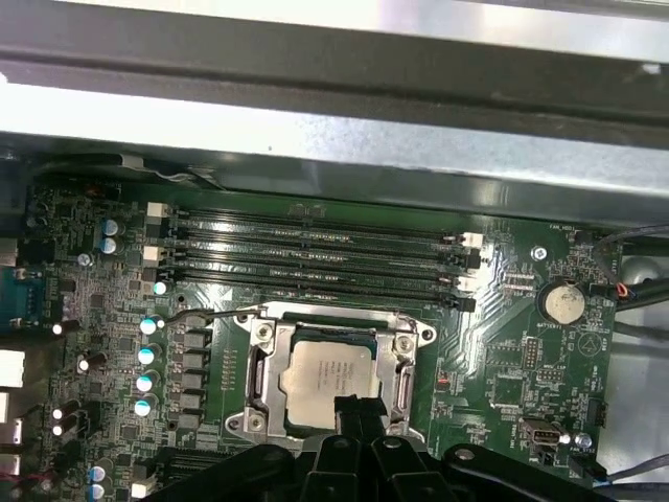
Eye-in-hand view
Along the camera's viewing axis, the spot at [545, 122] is 60mm out.
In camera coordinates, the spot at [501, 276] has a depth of 213mm.
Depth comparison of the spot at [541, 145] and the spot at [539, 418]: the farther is the spot at [539, 418].
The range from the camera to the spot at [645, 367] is 230mm.
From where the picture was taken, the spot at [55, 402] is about 214mm away.
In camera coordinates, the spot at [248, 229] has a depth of 210mm.
